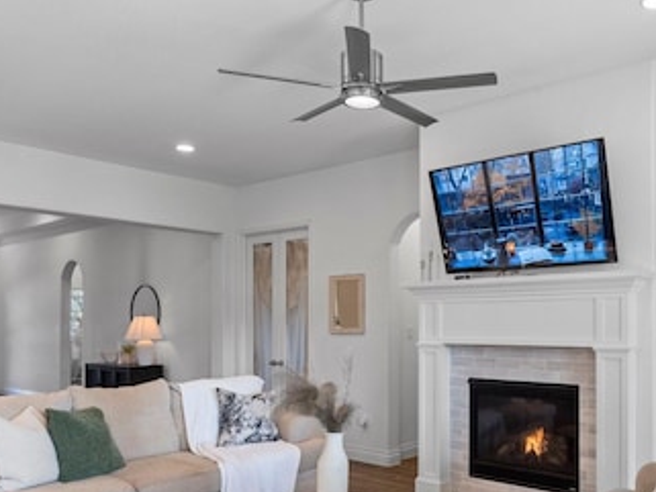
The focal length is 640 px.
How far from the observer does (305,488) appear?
4.46 meters

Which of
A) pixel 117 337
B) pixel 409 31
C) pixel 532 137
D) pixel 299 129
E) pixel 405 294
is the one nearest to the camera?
pixel 409 31

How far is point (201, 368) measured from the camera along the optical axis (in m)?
7.90

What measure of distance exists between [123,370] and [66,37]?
496cm

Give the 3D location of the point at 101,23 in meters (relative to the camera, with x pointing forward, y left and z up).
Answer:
(3.72, 1.12, 1.12)

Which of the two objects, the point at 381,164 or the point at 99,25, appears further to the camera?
the point at 381,164

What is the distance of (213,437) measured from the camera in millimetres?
4398

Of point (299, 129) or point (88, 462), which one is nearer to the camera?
point (88, 462)

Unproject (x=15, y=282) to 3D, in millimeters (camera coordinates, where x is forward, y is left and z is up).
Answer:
(11683, 5012, -682)

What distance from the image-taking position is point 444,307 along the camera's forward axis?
456 centimetres

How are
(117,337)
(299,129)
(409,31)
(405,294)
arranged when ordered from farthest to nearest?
(117,337), (405,294), (299,129), (409,31)

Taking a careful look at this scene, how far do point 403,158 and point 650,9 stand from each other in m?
3.05

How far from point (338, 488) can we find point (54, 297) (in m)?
8.72

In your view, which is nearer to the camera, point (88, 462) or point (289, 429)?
point (88, 462)

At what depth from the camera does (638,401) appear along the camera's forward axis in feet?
11.5

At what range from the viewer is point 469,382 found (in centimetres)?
449

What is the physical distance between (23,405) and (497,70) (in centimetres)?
340

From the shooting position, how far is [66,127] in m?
5.64

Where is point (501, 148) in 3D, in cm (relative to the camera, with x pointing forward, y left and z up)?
(437, -120, 67)

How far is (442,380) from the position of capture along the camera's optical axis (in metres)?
4.57

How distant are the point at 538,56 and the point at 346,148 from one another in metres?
2.43

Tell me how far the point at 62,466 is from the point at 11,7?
2341 millimetres

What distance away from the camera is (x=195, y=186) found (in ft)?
24.2
